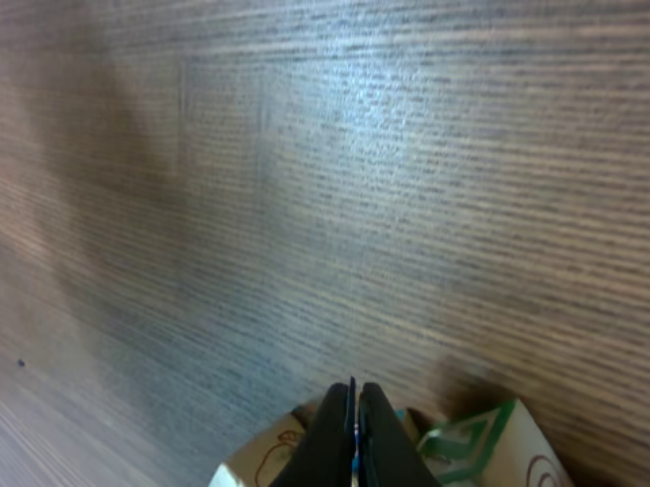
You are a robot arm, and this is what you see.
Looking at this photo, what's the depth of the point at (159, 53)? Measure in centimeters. 15cm.
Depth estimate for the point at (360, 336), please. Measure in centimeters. 12cm.
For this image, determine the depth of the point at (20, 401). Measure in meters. 0.28m.
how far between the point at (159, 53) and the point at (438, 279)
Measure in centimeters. 12cm.
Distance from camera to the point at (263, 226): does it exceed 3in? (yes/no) Yes.
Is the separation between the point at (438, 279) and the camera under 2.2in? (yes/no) No.
